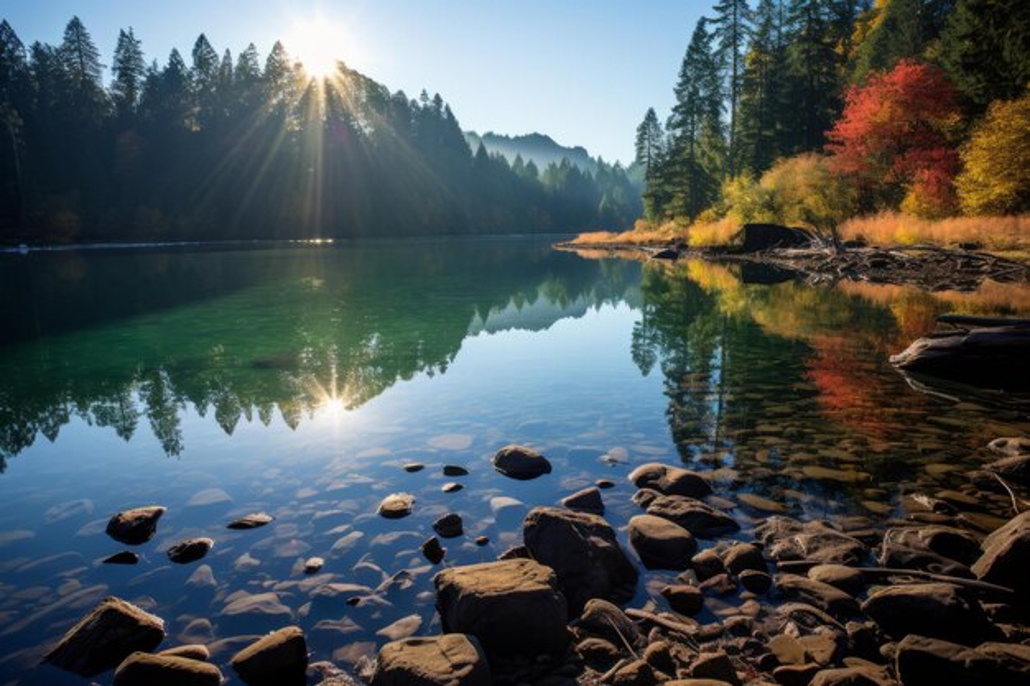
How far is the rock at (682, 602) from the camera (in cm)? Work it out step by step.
Opposite edges: (661, 596), (703, 596)
True span ≈ 36.7 cm
Apparent span = 703 − 661 = 42 px
Focal length ≈ 580 px
Distance from the camera = focal length × true span ÷ apparent span = 580 × 36.7 ÷ 42 = 506.8 cm
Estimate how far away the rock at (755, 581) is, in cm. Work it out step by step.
Opposite edges: (739, 581), (772, 581)
True span ≈ 30.5 cm
Apparent span = 772 − 739 = 33 px
Distance from the camera = focal length × true span ÷ apparent span = 580 × 30.5 ÷ 33 = 536.1 cm
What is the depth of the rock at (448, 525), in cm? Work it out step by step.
Opposite edges: (432, 526), (463, 526)
True span ≈ 35.2 cm
Apparent span = 463 − 432 = 31 px
Distance from the camera = focal length × true span ÷ apparent span = 580 × 35.2 ÷ 31 = 658.6 cm
